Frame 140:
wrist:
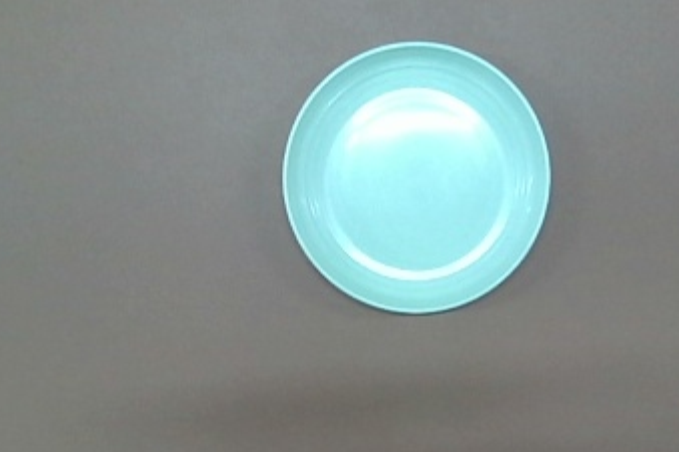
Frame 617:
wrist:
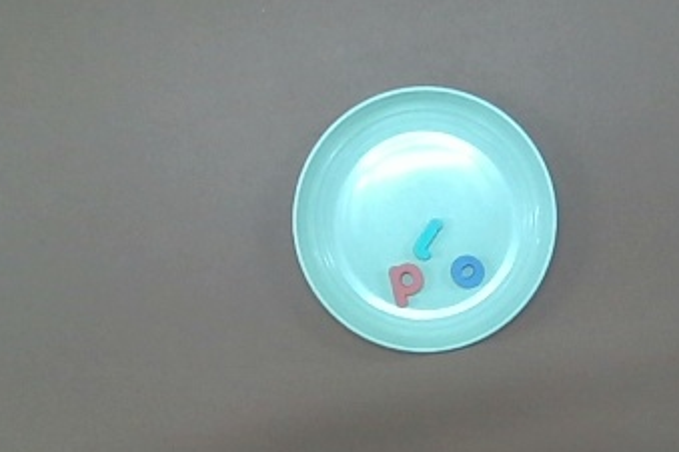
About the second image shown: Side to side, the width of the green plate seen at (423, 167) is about 19.7 cm.
